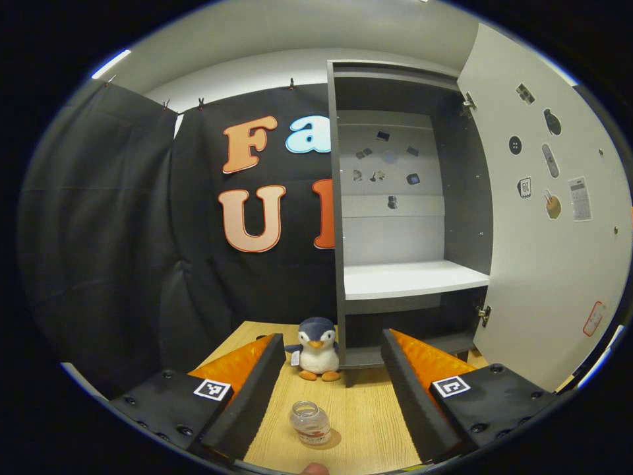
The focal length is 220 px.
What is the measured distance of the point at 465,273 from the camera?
440 mm

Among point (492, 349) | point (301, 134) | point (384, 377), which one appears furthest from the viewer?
point (301, 134)

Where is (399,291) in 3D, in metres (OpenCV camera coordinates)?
(0.162, 0.120, 0.383)

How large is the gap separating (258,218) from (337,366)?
28.55 inches

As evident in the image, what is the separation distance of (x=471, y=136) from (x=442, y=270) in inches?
17.09

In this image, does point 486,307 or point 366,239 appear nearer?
point 486,307

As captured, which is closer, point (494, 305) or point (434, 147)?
point (494, 305)

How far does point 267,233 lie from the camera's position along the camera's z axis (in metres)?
0.903

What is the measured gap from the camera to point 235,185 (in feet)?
3.028

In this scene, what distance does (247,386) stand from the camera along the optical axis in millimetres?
73

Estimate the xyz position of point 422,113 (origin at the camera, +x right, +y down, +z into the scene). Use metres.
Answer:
(0.388, -0.544, 0.603)

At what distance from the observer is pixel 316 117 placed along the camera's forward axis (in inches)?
34.93

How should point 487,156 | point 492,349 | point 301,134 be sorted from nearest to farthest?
point 492,349 → point 487,156 → point 301,134

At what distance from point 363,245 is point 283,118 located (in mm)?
806

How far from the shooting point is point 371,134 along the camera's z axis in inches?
25.85

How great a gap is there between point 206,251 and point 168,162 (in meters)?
0.582

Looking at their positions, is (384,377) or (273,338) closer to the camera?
(273,338)

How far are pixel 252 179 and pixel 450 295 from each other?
95.2cm

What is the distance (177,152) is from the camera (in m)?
0.876

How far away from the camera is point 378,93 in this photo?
475 mm

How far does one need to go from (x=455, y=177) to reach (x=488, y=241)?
0.877 feet

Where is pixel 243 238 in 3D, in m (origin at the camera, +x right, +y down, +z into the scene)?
(-0.330, 0.004, 0.925)

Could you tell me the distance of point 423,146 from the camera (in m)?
0.635
